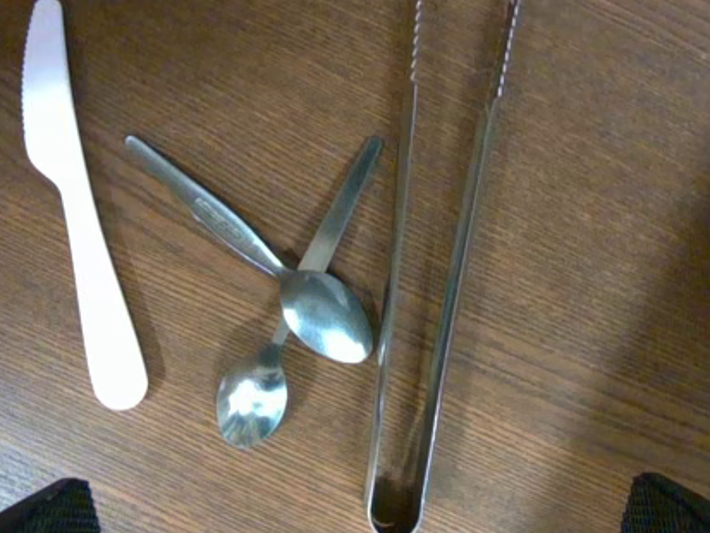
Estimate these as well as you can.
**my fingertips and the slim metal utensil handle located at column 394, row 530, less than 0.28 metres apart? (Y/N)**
Y

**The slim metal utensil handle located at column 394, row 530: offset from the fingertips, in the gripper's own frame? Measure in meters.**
Right: 0.013 metres, down: 0.111 metres, forward: 0.096 metres

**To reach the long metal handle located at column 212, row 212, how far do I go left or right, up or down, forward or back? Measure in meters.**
Left: 0.062 metres, up: 0.007 metres, forward: 0.153 metres

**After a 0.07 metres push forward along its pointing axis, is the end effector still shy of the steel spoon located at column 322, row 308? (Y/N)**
Y

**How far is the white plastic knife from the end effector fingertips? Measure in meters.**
0.163 metres

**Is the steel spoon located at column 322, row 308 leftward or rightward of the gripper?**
Left

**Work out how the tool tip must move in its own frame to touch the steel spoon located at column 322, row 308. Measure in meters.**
Left: 0.016 metres, down: 0.025 metres, forward: 0.128 metres

